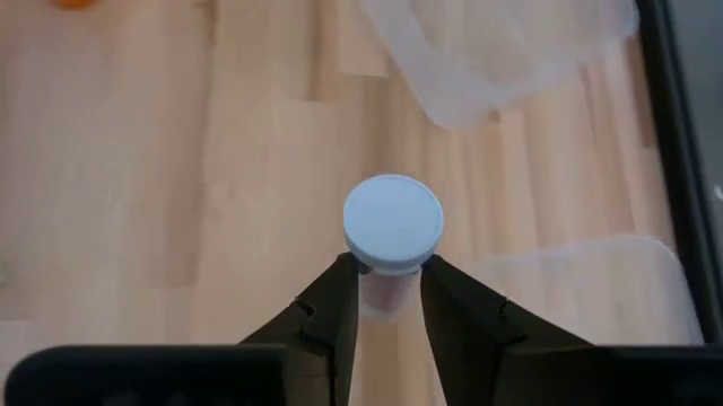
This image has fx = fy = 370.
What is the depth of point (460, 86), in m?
0.306
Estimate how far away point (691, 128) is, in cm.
31.8
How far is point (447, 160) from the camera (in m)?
0.292
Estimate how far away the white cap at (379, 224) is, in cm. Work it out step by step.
Physical span ≈ 2.5 cm
Opposite edges: (343, 224), (443, 224)
Apparent span = 443 − 343 = 100 px
Depth = focal length × physical span ÷ apparent span = 370 × 2.5 ÷ 100 = 9.2 cm
